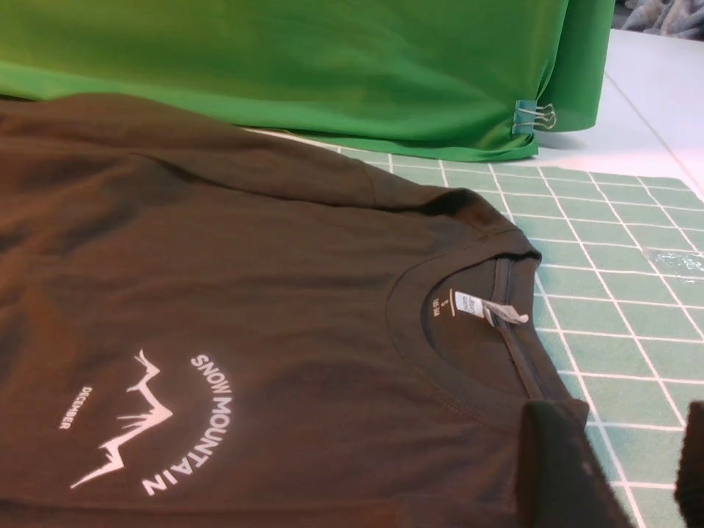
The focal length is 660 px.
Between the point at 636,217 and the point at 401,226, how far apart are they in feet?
0.661

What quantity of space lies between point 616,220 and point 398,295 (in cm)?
22.3

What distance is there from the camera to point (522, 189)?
57.6cm

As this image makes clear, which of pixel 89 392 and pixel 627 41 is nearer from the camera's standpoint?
pixel 89 392

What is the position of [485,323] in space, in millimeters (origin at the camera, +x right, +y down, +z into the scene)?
(81, 37, 402)

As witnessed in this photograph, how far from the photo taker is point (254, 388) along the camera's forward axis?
0.345 metres

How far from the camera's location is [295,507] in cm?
28.6

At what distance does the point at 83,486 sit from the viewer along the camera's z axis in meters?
0.291

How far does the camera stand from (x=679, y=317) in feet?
1.375

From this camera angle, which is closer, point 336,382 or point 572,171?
point 336,382

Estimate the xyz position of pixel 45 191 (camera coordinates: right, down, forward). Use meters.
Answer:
(-0.217, -0.051, 0.488)

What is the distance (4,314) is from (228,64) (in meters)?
0.365

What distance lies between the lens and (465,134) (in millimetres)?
649

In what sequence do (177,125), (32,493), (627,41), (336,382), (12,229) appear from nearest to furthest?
(32,493) → (336,382) → (12,229) → (177,125) → (627,41)

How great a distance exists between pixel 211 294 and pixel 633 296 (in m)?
0.276

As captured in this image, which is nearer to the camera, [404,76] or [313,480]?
[313,480]

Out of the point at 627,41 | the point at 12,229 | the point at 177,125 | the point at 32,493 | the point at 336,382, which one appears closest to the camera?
the point at 32,493

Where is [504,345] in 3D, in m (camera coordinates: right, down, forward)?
(0.089, 0.048, 0.386)

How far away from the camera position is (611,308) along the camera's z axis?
425mm

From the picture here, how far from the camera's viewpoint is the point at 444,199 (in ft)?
1.702

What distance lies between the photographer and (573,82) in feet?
2.067

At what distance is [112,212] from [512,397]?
30.0 centimetres

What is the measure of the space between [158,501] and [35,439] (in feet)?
0.226
